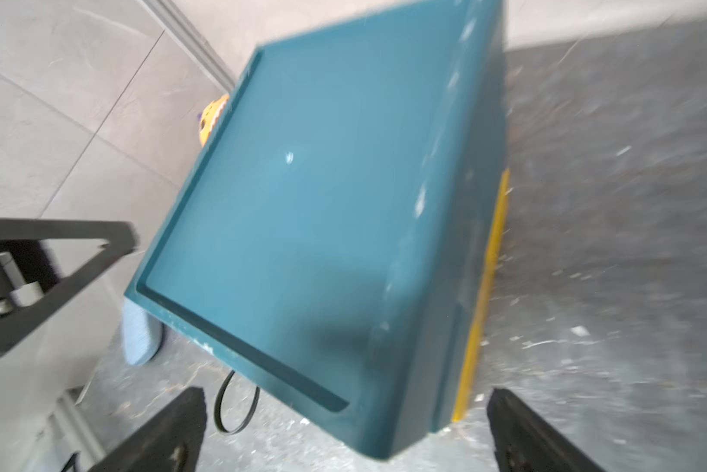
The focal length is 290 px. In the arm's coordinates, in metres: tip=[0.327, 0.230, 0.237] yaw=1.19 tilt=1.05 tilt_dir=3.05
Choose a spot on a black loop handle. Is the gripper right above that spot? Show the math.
Black loop handle: pixel (217, 408)
Going straight down, the gripper lands at: (354, 400)
Offset right in the picture: about -0.307 m
Offset up in the picture: about 0.000 m
Picture right, in the arm's axes = (cos(yaw), sin(yaw)) = (cos(1.19), sin(1.19)) = (0.372, 0.928)
Picture up, in the arm's axes = (-sin(yaw), cos(yaw)) = (-0.928, 0.372)
Move = offset right * picture right + offset up * picture up = -0.307 * (0.372, 0.928) + 0.000 * (-0.928, 0.372) = (-0.114, -0.285) m
Goal = tip + move = (0.327, 0.230) + (-0.114, -0.285) = (0.213, -0.055) m
Distance to move = sqrt((-0.114)^2 + (-0.285)^2) = 0.307 m
Lined up (within 0.02 m)? 0.307 >= 0.02, so no
